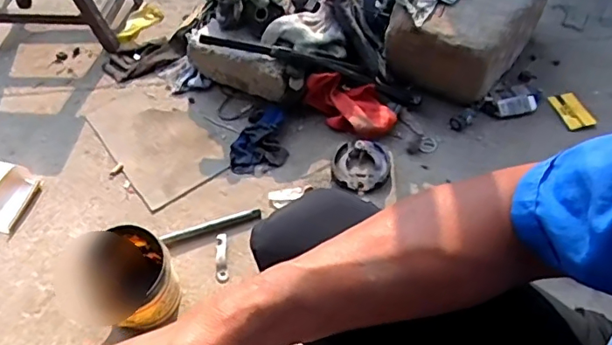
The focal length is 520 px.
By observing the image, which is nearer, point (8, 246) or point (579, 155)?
point (579, 155)

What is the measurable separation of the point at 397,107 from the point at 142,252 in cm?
47.1

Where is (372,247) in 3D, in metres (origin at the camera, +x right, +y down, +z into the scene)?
(0.047, 0.053, 0.368)

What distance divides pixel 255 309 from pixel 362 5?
66.9 centimetres

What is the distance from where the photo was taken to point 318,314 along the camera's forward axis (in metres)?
0.35

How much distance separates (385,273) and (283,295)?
72 millimetres

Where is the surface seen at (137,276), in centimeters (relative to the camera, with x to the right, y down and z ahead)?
(-24.7, 15.3, 78.1)

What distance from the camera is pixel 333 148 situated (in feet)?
2.88

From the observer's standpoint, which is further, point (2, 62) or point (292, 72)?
point (2, 62)

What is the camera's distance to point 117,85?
99.8 centimetres

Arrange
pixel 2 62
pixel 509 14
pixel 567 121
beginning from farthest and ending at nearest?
pixel 2 62
pixel 567 121
pixel 509 14

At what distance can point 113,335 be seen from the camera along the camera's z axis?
0.73 m

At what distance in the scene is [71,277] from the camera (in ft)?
2.58

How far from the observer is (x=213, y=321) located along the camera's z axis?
1.090ft

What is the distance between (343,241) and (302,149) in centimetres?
52.0

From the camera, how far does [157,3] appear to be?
1078mm

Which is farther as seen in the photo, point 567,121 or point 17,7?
point 17,7

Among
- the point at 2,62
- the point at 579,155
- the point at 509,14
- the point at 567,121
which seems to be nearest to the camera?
the point at 579,155

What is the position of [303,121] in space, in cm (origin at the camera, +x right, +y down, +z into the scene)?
(-0.3, -8.7, 90.2)

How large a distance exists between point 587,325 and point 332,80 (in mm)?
538

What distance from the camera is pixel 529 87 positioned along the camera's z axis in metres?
0.86

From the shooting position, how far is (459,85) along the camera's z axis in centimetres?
84.7

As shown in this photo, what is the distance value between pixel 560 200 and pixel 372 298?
0.14m
